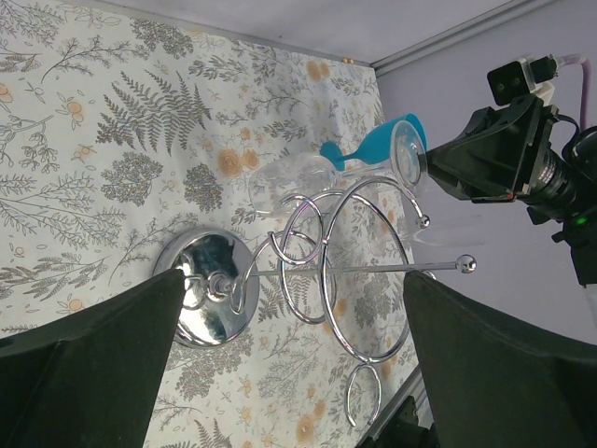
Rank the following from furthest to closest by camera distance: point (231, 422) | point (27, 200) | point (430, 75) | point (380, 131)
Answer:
point (430, 75)
point (380, 131)
point (231, 422)
point (27, 200)

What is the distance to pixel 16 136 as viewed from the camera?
12.58 inches

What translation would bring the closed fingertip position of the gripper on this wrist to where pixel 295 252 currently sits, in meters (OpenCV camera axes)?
(-0.005, 0.019, 0.430)

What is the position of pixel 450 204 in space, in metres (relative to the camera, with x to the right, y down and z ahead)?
(0.360, -0.058, 0.872)

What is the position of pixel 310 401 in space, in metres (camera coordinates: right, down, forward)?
(0.015, 0.272, 0.567)

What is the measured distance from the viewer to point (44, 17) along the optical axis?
34.7cm

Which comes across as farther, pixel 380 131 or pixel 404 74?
pixel 404 74

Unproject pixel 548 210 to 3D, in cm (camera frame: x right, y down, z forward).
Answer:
(26.4, -1.9, 38.3)

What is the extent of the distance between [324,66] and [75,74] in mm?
464

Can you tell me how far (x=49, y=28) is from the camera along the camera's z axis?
0.349 m

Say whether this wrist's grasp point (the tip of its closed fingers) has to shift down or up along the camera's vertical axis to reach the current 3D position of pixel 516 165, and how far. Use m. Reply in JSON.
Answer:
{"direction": "up", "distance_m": 0.077}

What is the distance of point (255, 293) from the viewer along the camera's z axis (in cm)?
49.3

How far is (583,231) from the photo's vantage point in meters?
0.366

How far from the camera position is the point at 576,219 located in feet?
1.220

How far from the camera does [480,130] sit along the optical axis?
36.3cm

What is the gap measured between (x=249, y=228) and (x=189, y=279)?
0.130 m

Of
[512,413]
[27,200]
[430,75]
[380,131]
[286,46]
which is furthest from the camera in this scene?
[430,75]

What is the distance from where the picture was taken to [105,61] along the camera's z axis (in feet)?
1.267

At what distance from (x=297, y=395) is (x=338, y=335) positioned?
0.346 metres

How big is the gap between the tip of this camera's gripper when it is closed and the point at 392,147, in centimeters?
18.3

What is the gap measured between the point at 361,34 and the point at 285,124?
251 millimetres

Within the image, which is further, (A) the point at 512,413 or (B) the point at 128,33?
(B) the point at 128,33

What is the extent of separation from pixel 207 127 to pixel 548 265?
75.3cm

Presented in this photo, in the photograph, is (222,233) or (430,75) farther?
(430,75)

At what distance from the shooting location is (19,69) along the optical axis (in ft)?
1.073

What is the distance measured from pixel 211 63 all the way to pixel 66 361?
496 mm

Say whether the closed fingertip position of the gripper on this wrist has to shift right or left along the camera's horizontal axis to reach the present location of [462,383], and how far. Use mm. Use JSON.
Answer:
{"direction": "right", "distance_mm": 47}
